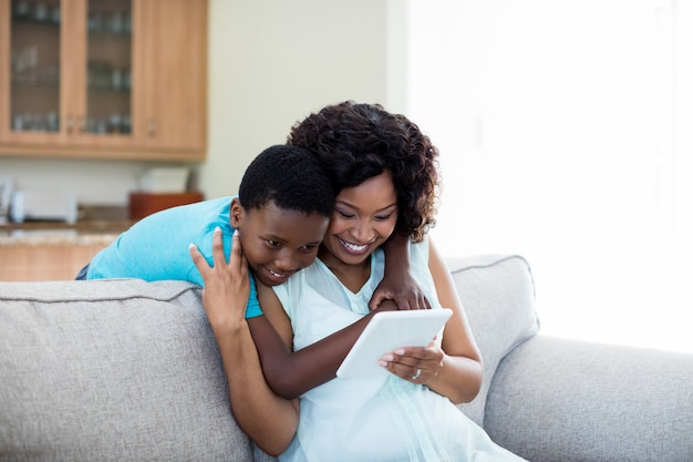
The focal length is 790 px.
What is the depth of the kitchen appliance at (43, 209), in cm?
401.2
